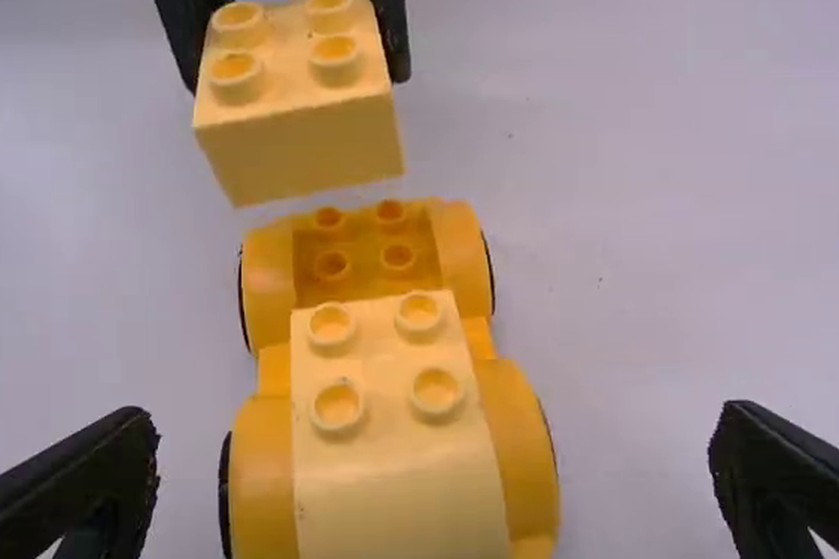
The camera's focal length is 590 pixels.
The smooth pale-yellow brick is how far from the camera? approximately 9.6 centimeters
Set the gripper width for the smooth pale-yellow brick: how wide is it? approximately 3.1 centimeters
